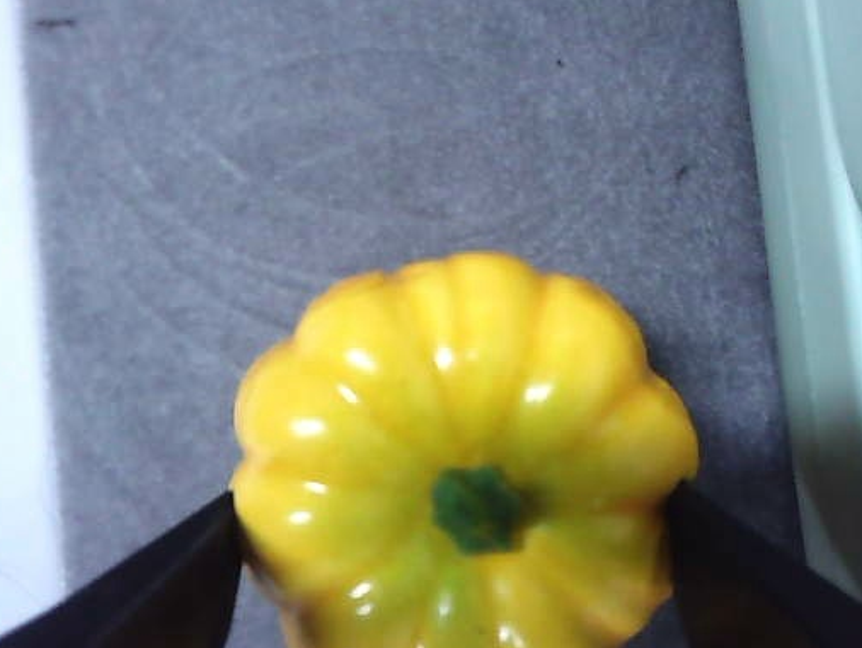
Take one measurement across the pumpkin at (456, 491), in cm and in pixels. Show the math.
Real span: about 6.9 cm
Endpoints: (242, 521), (697, 458)
Span in pixels = sqrt((697 - 242)^2 + (521 - 458)^2) = 459 px
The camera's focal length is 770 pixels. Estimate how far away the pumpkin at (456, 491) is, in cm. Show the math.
Depth = focal length * real span / span in pixels = 770 * 6.9 / 459 = 11.6 cm
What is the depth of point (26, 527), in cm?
15.8
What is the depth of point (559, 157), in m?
0.163
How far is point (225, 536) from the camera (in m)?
0.111
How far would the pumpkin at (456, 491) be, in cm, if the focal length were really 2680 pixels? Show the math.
Depth = focal length * real span / span in pixels = 2680 * 6.9 / 459 = 40.3 cm
